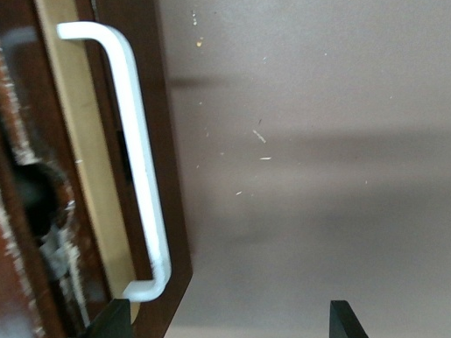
**Distance between end-effector fingertips and the white handle seen at (114, 42) in metres?**
0.144

